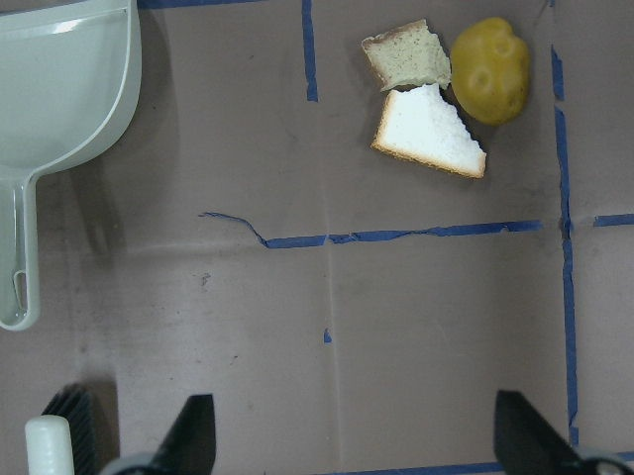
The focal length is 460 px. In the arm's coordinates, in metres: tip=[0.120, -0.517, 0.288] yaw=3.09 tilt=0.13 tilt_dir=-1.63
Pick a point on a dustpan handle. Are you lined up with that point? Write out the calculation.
Dustpan handle: at (18, 233)
Spot straight below the gripper: (332, 302)
Offset right in the image ≈ -0.260 m
Offset up in the image ≈ 0.072 m
Image right, in the arm's axes = (cos(yaw), sin(yaw)) = (cos(3.09), sin(3.09)) = (-0.999, 0.052)
Image up, in the arm's axes = (-sin(yaw), cos(yaw)) = (-0.052, -0.999)
Move = offset right × image right + offset up × image up = -0.260 × (-0.999, 0.052) + 0.072 × (-0.052, -0.999) = (0.256, -0.085) m
Target = tip + move = (0.120, -0.517) + (0.256, -0.085) = (0.376, -0.602) m
Length of the move = √(0.256² + (-0.085)²) = 0.270 m
Lined up (within 0.02 m)? 0.270 ≥ 0.02, so no
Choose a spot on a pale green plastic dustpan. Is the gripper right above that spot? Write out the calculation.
Pale green plastic dustpan: at (69, 56)
Spot straight below the gripper: (332, 302)
Offset right in the image ≈ -0.247 m
Offset up in the image ≈ 0.242 m
Image right, in the arm's axes = (cos(yaw), sin(yaw)) = (cos(3.09), sin(3.09)) = (-0.999, 0.052)
Image up, in the arm's axes = (-sin(yaw), cos(yaw)) = (-0.052, -0.999)
Move = offset right × image right + offset up × image up = -0.247 × (-0.999, 0.052) + 0.242 × (-0.052, -0.999) = (0.234, -0.255) m
Target = tip + move = (0.120, -0.517) + (0.234, -0.255) = (0.354, -0.772) m
Length of the move = √(0.234² + (-0.255)²) = 0.346 m
Lined up (within 0.02 m)? 0.346 ≥ 0.02, so no
